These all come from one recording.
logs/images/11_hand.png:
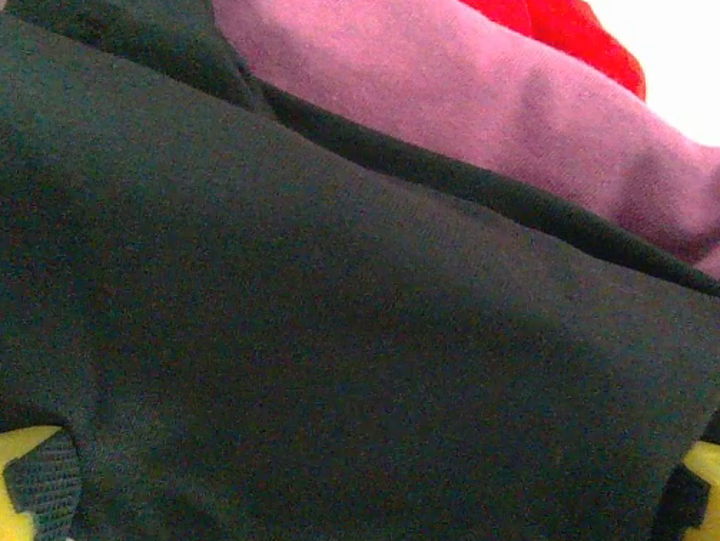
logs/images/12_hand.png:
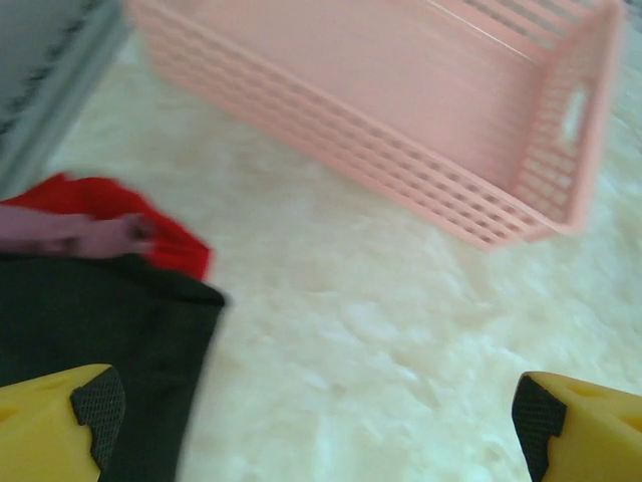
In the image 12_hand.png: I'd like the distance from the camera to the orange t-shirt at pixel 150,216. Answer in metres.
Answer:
It's roughly 0.270 m from the lens.
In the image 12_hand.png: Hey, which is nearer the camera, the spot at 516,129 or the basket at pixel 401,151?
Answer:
The basket at pixel 401,151, I think.
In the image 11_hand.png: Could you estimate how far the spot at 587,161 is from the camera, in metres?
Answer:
Estimated at 0.121 m.
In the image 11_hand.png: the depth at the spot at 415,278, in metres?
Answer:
Somewhere near 0.088 m.
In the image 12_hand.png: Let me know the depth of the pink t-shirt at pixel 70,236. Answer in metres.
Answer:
Estimated at 0.190 m.
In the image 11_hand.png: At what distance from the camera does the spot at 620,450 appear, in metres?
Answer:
The depth is 0.083 m.
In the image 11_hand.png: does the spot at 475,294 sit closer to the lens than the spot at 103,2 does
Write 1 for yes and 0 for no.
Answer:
1
